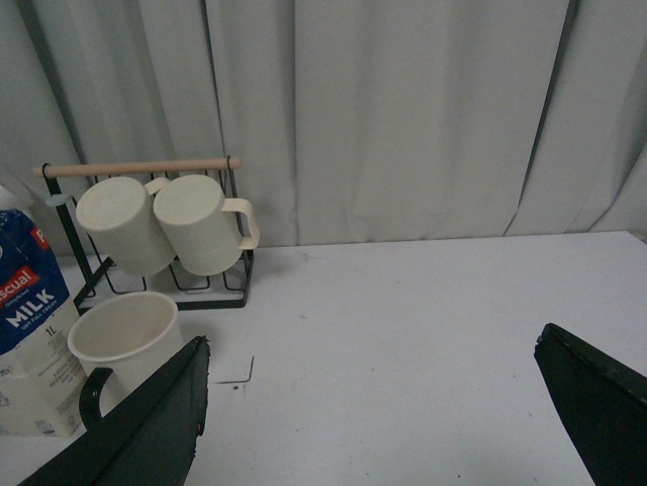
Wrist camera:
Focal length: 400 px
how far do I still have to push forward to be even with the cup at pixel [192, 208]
The cup at pixel [192, 208] lies ahead of the gripper tips, along the gripper axis, by 0.318 m.
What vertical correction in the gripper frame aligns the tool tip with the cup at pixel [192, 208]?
In the end effector's frame, the vertical correction needed to align with the cup at pixel [192, 208] is 0.109 m down.
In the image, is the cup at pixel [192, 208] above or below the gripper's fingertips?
The cup at pixel [192, 208] appears above the gripper's fingertips in the image.
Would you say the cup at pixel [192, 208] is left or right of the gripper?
To reach the cup at pixel [192, 208], the hand has to go left.
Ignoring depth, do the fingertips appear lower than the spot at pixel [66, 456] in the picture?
No.
